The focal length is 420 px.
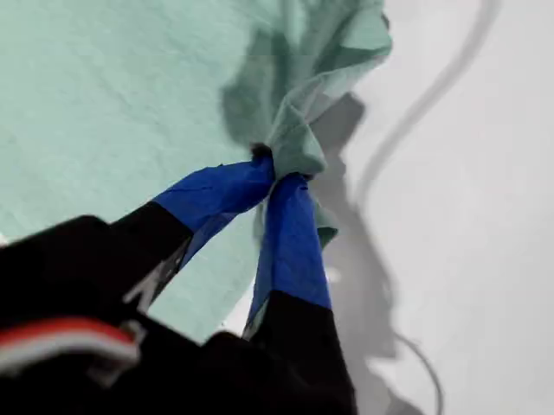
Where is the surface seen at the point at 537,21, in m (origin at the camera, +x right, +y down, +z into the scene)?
(0.142, -0.101, 0.230)

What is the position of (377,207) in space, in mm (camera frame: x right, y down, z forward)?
(66, 0, 272)

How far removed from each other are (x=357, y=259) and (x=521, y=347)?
0.11m

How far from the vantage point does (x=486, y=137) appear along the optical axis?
0.802 ft

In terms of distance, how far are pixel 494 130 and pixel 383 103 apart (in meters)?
0.06

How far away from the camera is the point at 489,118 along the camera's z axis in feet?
0.80

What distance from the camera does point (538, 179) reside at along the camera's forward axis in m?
0.24

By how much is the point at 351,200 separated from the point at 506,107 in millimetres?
101

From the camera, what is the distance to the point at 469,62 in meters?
0.24

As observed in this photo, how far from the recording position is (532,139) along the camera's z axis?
23.8cm

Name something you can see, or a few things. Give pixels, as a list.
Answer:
- tee (105, 104)

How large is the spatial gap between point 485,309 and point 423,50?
16.3cm

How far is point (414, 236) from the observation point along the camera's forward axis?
270mm

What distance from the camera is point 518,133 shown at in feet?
0.79

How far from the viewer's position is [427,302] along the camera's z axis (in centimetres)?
28.2
